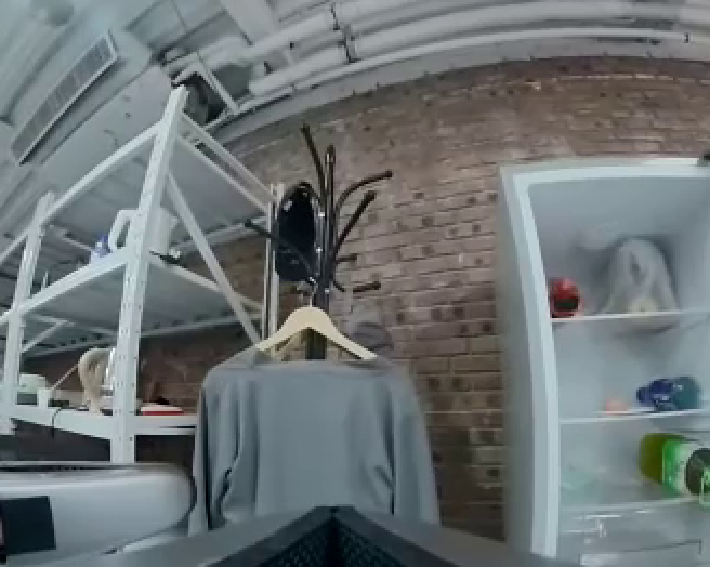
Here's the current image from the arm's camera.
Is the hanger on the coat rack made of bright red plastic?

No, it's a pale wood colour.

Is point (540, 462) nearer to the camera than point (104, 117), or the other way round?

Point (540, 462)

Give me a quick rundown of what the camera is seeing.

A long-sleeved top hangs from a black coat rack in front of a brick wall. White metal shelving with assorted items stands on the left, and an open fridge with food and bottles is on the right. Pipes and ductwork run across the ceiling.

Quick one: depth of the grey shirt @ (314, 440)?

57.5 centimeters

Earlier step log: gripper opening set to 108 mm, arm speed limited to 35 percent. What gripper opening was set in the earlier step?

108 mm

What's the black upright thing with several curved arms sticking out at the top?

It's a coat rack.

